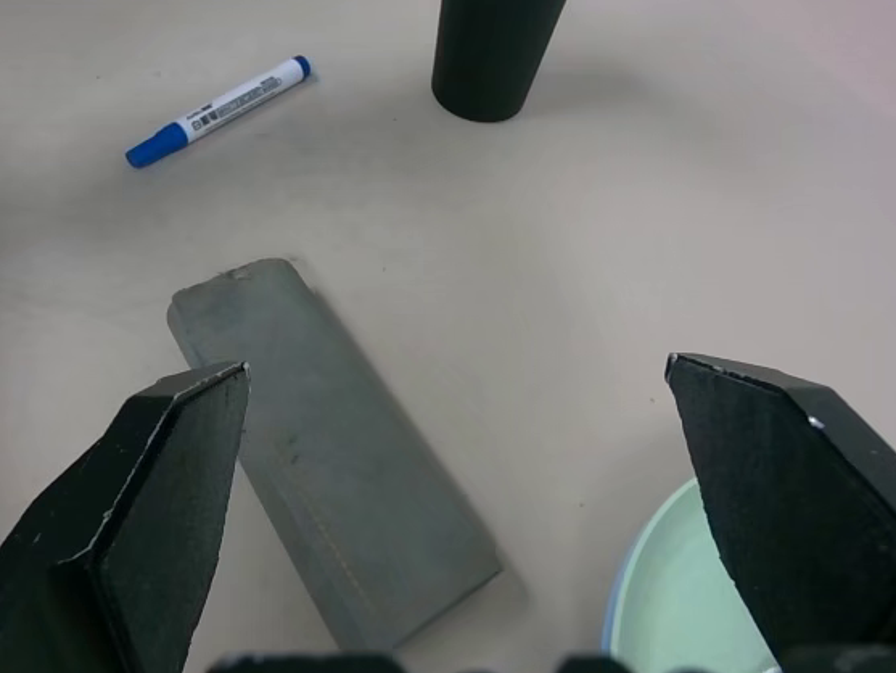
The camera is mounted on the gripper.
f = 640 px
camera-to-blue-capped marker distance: 14 inches.
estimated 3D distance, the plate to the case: 5 inches.
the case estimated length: 6 inches.
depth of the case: 9 inches.
